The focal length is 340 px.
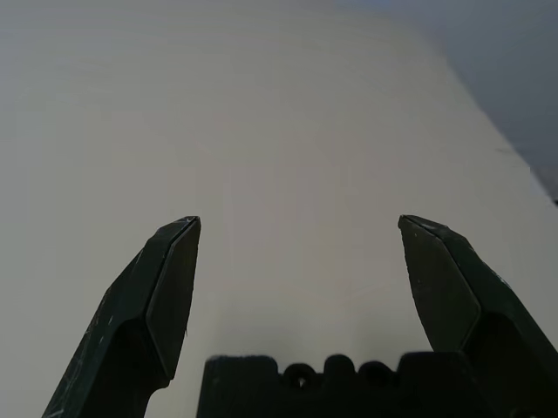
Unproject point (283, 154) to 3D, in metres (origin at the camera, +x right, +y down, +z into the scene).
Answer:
(0.010, -0.054, 0.347)

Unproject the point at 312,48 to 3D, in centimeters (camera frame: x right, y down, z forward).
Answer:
(6.9, -28.9, 61.7)

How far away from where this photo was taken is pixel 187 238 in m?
0.11

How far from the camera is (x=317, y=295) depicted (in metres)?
0.23

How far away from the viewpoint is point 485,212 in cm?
32.7

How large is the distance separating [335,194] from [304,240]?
0.225ft

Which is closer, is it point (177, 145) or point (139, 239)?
point (139, 239)

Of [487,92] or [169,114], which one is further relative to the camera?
[487,92]

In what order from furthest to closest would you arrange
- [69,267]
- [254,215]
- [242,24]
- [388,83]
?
1. [242,24]
2. [388,83]
3. [254,215]
4. [69,267]

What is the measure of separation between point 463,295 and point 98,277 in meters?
0.20

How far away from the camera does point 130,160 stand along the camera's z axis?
30.3 centimetres

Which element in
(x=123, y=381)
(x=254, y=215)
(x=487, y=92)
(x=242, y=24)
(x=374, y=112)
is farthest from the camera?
(x=487, y=92)

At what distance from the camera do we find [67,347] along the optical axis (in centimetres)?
18.1

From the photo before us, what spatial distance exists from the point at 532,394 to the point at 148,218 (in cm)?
24.1

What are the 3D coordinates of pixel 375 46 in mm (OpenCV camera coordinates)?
(202, -324, 682)

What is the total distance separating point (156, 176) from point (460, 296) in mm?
259

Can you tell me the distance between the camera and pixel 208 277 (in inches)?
8.92

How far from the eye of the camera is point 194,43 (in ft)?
1.79

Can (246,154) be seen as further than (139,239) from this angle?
Yes

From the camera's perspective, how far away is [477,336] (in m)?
0.08

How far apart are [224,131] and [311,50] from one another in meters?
0.34

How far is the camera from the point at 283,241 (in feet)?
0.85

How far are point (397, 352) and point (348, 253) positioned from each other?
0.254ft
